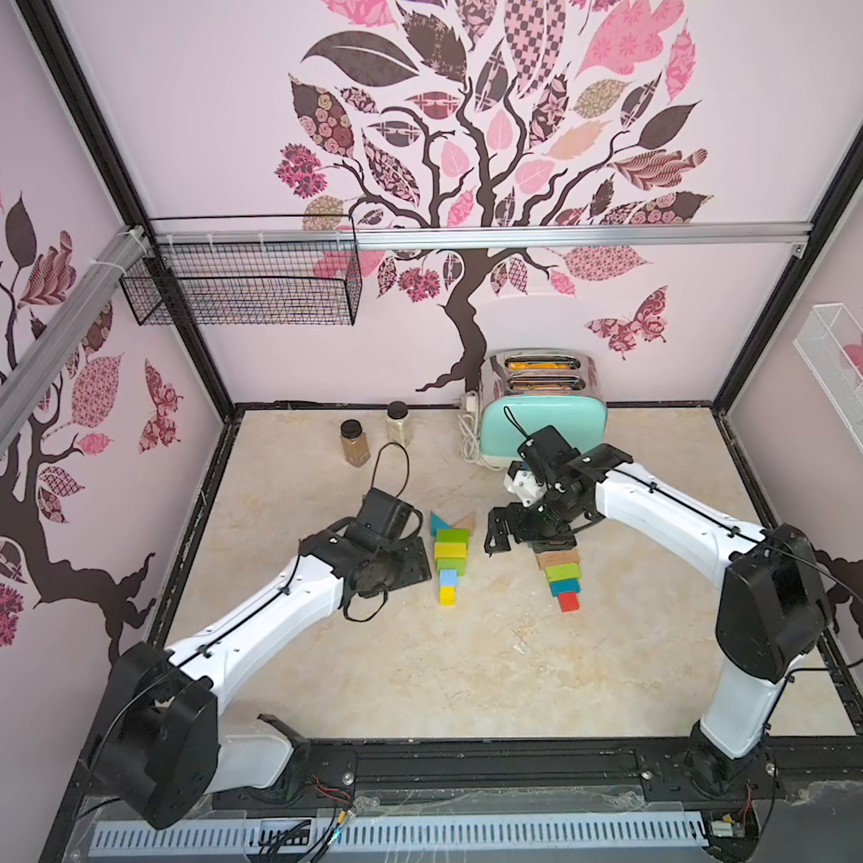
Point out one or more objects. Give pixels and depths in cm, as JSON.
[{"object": "green block", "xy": [553, 572], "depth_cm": 96.0}, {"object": "red cube", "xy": [569, 602], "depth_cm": 92.7}, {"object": "teal block", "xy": [559, 587], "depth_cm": 94.3}, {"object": "beige spice jar black lid", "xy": [399, 418], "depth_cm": 109.6}, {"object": "brown spice jar black lid", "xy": [357, 454], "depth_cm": 109.6}, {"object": "white toaster power cable", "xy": [471, 444], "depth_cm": 108.1}]
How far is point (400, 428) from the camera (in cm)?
111.2
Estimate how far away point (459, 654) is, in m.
0.872
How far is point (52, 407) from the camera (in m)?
0.736
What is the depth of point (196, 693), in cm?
41.7
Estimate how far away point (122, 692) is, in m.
0.424
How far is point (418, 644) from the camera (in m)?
0.886
